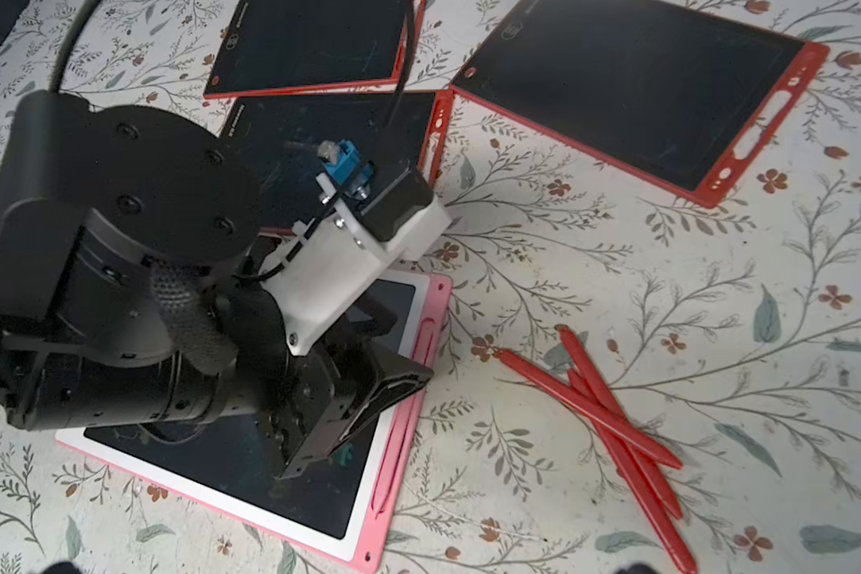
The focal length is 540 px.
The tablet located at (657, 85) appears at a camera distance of 16 in.
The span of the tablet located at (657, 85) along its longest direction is 9 in.
